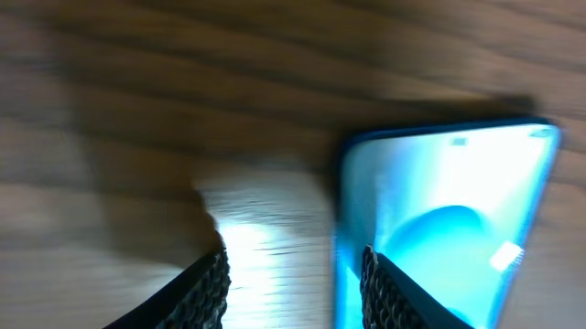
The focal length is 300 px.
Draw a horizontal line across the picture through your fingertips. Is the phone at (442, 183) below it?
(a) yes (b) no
(b)

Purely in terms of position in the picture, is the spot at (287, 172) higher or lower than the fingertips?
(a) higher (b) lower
(a)

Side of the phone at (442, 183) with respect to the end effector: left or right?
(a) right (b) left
(a)

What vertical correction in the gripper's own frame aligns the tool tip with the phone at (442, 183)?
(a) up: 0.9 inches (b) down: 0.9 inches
(a)

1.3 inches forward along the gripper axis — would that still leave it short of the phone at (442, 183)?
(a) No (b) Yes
(a)

